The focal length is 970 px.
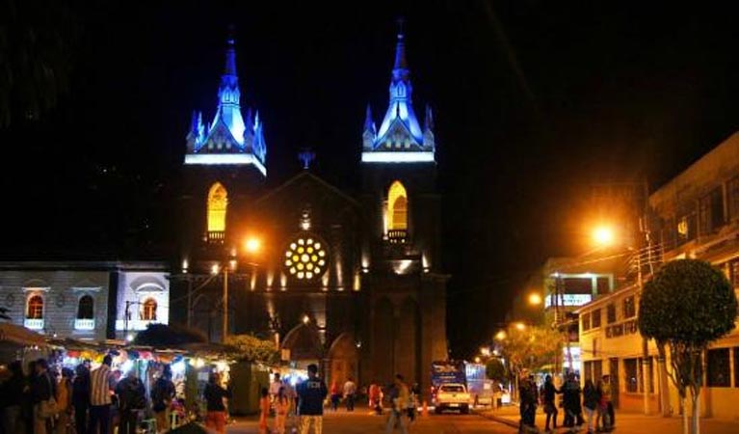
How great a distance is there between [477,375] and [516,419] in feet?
78.3

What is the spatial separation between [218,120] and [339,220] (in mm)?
11388

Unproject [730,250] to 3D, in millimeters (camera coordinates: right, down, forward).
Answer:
(11434, 1052, 30812)

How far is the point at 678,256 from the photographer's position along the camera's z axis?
1505 inches

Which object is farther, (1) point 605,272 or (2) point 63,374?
(1) point 605,272

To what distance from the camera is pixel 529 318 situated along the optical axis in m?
79.9

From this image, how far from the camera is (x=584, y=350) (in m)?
54.4

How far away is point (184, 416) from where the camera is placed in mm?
28062

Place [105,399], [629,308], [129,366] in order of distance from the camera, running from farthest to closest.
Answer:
[629,308] → [129,366] → [105,399]

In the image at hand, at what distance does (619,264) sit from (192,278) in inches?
1084

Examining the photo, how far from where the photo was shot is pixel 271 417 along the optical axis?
38.5 metres

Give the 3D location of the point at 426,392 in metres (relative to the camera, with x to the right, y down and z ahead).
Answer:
(3.73, 11.48, 63.94)

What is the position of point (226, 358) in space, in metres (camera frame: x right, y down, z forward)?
(-5.23, 5.17, 35.69)

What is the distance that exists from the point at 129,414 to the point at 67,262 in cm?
4616

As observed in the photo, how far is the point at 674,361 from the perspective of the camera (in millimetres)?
18516

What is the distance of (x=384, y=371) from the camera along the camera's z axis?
6525 cm

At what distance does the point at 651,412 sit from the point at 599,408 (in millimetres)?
11654

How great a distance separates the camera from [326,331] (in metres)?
66.2

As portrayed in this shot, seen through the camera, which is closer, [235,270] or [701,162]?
[701,162]

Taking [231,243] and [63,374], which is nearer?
[63,374]

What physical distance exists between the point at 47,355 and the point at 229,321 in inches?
1633

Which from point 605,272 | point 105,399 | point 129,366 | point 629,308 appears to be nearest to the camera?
point 105,399

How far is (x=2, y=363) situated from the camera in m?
21.4
